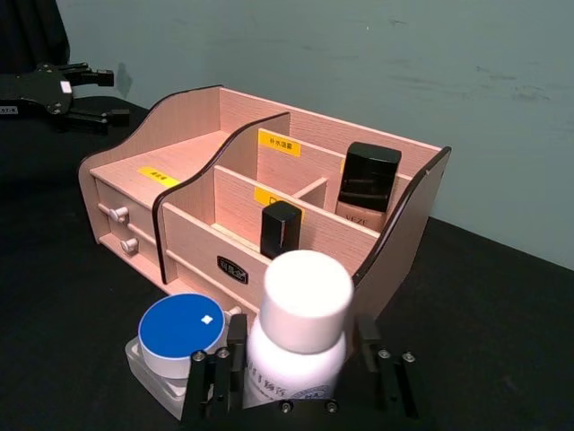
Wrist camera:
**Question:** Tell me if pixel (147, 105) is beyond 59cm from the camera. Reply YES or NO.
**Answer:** YES

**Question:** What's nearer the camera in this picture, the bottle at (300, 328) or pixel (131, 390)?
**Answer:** The bottle at (300, 328)

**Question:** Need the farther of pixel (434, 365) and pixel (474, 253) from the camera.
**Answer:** Pixel (474, 253)

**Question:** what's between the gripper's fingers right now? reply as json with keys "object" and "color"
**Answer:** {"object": "bottle", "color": "white"}

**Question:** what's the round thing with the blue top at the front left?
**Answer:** it's a small round jar with a blue lid.

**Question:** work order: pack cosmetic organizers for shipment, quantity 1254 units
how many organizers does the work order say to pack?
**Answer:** 1254 units

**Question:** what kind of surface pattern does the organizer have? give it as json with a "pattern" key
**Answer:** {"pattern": "light wood grain"}

